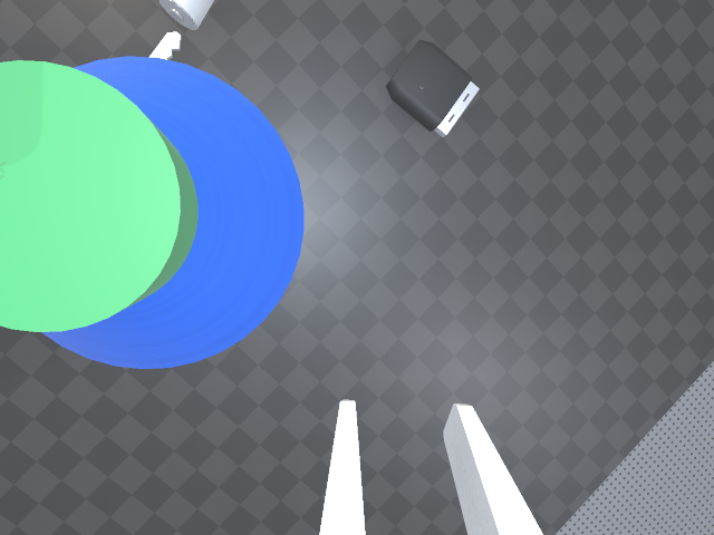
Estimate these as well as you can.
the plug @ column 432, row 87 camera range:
18.6 cm
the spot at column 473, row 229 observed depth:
20.9 cm
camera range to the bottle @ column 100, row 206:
4.1 cm
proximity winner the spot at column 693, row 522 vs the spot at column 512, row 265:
the spot at column 512, row 265
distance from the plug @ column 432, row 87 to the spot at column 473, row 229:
7.3 cm
